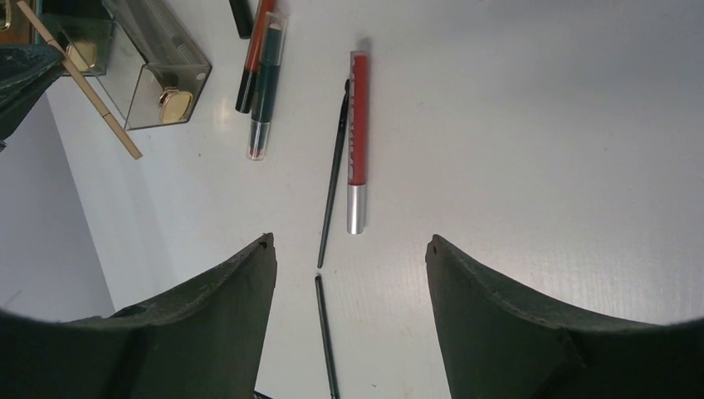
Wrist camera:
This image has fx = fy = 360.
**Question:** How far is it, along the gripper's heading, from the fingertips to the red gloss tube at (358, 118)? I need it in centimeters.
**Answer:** Around 12.1 centimeters forward.

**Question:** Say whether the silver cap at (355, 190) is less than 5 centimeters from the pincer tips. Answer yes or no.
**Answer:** no

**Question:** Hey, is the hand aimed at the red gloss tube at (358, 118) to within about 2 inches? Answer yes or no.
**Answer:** yes

